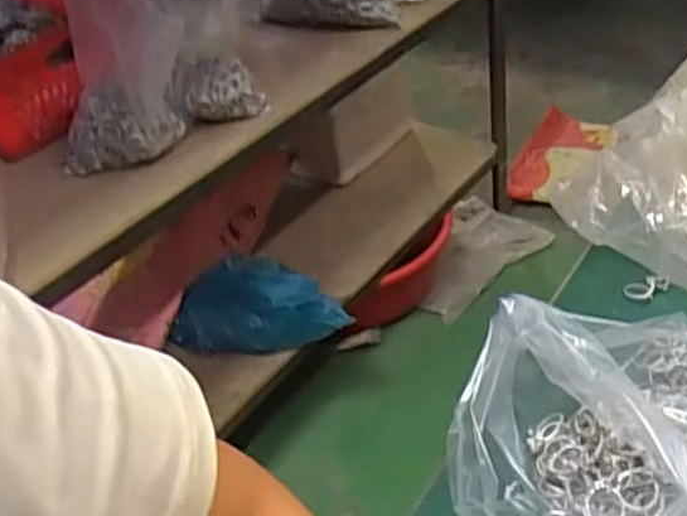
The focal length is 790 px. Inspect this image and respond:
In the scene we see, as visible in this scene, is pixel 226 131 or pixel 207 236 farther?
pixel 207 236

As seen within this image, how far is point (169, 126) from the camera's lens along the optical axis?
1047 millimetres

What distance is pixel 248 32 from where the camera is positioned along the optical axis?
1287 millimetres

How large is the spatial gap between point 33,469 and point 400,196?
4.361 ft

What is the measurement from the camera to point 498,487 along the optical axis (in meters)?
0.431

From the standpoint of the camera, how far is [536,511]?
41.5 cm

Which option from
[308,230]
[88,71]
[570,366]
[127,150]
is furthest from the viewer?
[308,230]

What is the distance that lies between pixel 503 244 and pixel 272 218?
0.516 metres

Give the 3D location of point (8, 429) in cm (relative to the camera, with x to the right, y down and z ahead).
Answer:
(-9.3, 4.8, 22.8)

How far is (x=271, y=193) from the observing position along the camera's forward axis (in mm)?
1450

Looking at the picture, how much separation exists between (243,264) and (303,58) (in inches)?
13.04

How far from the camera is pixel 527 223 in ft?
5.530

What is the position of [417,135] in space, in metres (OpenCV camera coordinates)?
(0.154, -0.250, 1.625)

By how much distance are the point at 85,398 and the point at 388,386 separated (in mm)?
1232

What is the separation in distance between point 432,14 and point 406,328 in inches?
23.92

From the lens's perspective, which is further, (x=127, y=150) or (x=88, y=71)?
(x=88, y=71)

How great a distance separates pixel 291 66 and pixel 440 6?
9.98 inches

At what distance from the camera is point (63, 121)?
1.058m

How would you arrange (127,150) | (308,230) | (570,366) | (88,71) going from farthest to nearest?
(308,230) → (88,71) → (127,150) → (570,366)

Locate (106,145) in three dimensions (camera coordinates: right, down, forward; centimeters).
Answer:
(-28.9, -13.7, 100.9)

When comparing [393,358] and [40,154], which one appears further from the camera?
[393,358]

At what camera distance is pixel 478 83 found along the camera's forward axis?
2.052 m

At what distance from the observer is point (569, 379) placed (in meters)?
0.410
